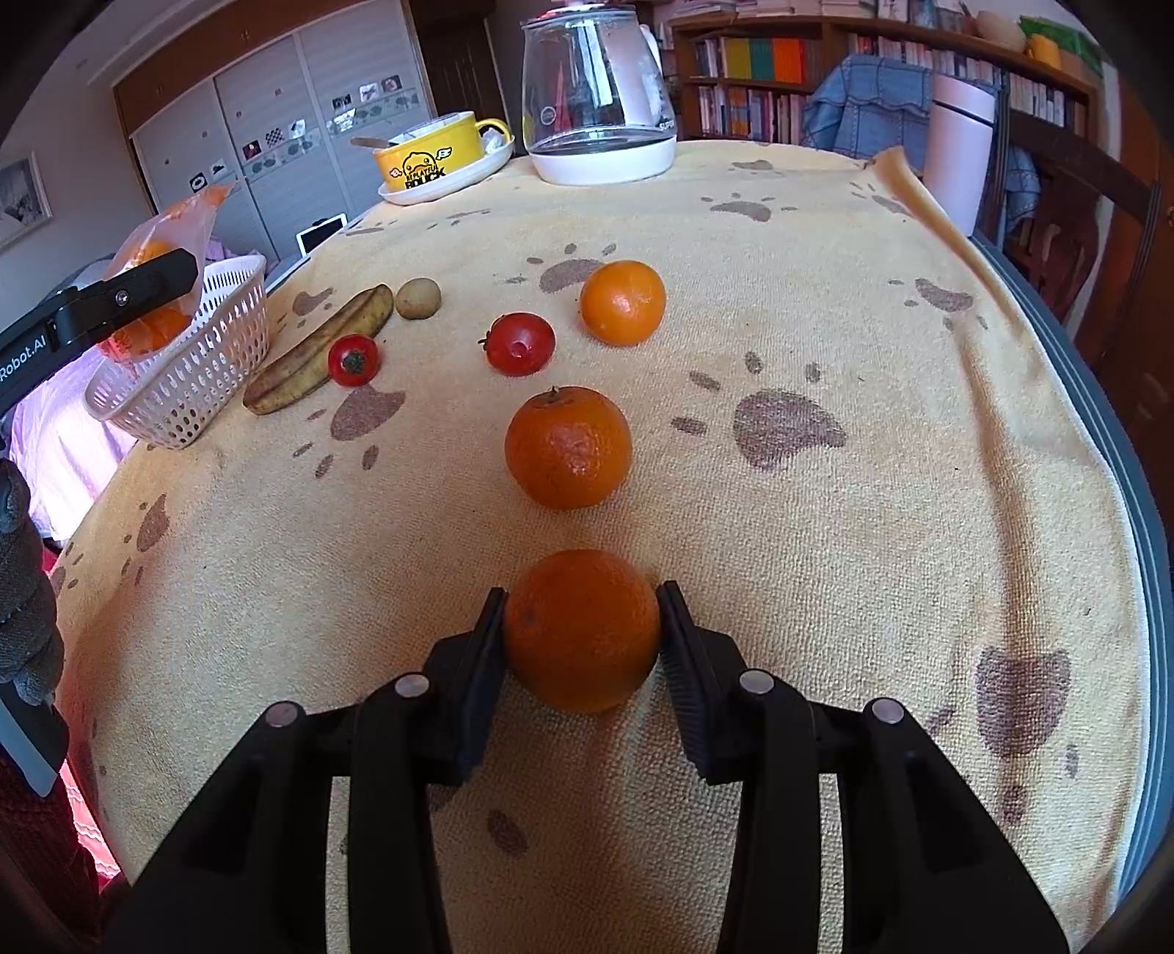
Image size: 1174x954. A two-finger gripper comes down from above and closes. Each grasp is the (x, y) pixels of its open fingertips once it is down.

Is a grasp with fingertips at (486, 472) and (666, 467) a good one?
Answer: Yes

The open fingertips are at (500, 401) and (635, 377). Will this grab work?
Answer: No

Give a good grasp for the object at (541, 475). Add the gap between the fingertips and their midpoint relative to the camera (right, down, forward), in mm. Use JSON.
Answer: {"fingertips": [[485, 489], [661, 444]], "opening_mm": 61, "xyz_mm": [-3, -6, 149]}

